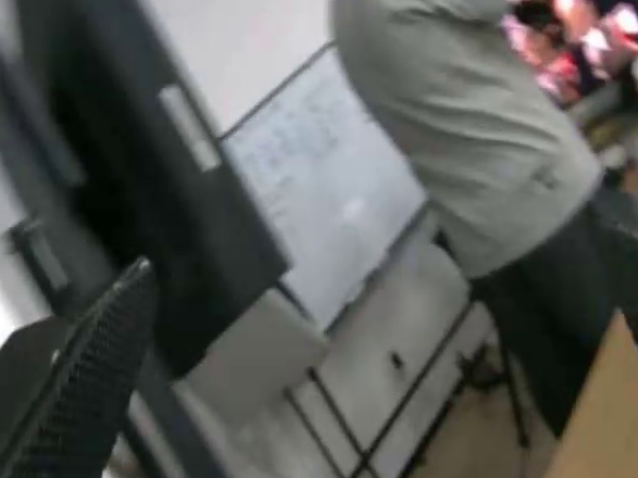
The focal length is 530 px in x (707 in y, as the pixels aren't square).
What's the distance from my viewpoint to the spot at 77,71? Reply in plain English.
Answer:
Relative to the camera, the spot at 77,71 sits at a depth of 595 mm.
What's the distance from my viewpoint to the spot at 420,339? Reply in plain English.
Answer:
Relative to the camera, the spot at 420,339 sits at a depth of 2956 mm.
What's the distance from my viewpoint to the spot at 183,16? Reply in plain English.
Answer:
Relative to the camera, the spot at 183,16 sits at a depth of 2822 mm.
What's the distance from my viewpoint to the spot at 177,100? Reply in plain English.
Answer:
Relative to the camera, the spot at 177,100 sits at a depth of 539 mm.
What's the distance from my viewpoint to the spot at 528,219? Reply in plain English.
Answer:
Relative to the camera, the spot at 528,219 sits at a depth of 1099 mm.
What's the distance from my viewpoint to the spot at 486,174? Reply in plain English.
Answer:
Relative to the camera, the spot at 486,174 sits at a depth of 1119 mm.
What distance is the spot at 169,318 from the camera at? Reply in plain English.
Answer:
The distance between the camera and the spot at 169,318 comes out to 673 mm.
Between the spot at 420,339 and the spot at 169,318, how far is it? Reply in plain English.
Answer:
The distance of the spot at 169,318 from the spot at 420,339 is about 2429 mm.
